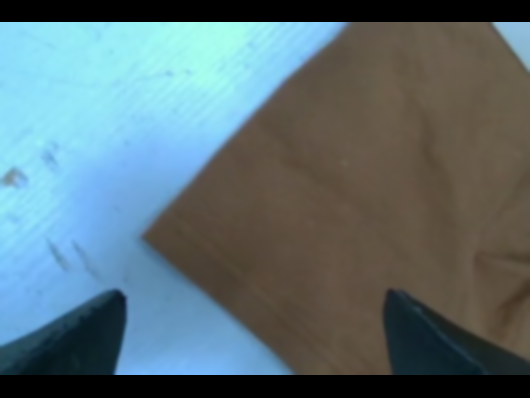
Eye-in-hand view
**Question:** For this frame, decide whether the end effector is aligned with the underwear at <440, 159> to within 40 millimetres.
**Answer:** No.

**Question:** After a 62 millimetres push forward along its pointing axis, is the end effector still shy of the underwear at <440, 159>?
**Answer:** Yes.

